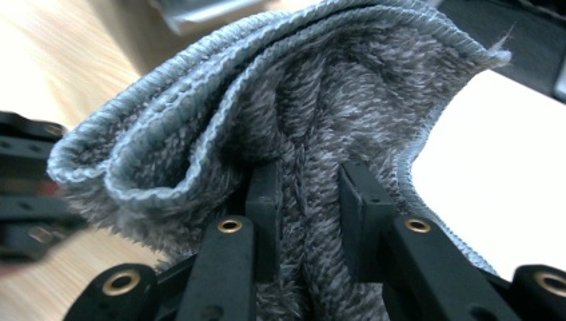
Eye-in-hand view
The distance from the camera to pixel (184, 213) is 77 millimeters.
The camera sees pixel (545, 161) at a depth of 308 millimeters.
Relative to the camera, pixel (391, 78) sits at a depth of 111 millimeters.
The Euclidean distance from pixel (184, 213) to pixel (120, 137) measures 25 millimeters.
In this image, the depth of pixel (63, 91) is roughly 285 millimeters.
